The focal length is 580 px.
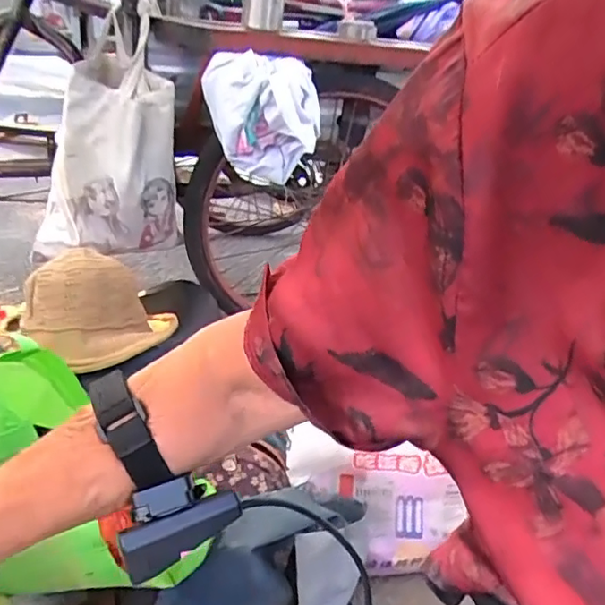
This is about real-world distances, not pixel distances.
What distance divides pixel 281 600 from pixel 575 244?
665 mm

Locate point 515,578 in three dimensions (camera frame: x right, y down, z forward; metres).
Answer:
(0.084, 0.108, 0.229)

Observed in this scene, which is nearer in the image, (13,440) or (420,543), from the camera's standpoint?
(13,440)

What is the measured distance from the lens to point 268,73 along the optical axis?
967 mm

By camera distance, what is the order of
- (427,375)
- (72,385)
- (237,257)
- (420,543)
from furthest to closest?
1. (237,257)
2. (420,543)
3. (72,385)
4. (427,375)

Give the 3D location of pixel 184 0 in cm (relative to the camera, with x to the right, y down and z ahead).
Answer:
(-32.7, -83.9, 162.3)

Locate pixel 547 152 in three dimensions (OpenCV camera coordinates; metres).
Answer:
(0.077, -0.047, 0.184)

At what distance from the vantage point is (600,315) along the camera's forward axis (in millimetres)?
190

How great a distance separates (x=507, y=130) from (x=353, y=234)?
3.63 inches

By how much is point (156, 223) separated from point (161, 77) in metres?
0.26

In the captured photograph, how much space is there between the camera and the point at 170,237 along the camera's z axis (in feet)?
3.67

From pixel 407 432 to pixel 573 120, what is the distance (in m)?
0.15

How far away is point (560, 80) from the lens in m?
0.17

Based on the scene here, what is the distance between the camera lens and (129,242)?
1.05m

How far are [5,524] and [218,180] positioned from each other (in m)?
0.89

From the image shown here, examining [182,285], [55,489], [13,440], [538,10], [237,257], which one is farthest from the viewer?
[237,257]

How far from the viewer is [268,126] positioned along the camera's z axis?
969 millimetres

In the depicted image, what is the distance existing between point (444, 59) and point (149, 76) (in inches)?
37.07

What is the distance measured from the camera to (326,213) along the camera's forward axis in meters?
0.28

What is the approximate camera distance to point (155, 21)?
108.1cm

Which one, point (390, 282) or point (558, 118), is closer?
point (558, 118)

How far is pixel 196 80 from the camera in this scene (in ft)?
3.48

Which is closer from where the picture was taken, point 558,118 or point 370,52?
point 558,118
